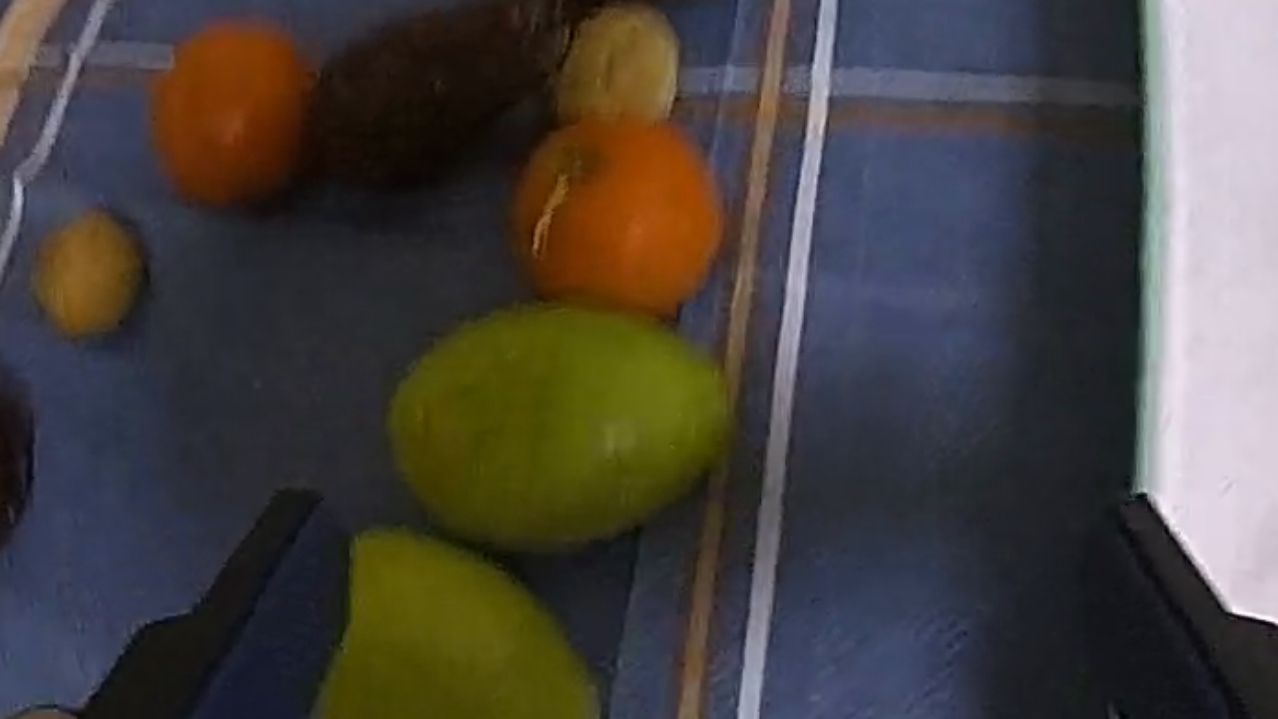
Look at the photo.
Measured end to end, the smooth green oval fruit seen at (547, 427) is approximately 2.0 inches.
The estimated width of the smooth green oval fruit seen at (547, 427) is 1.4 inches.
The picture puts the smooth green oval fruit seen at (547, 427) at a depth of 6.3 inches.
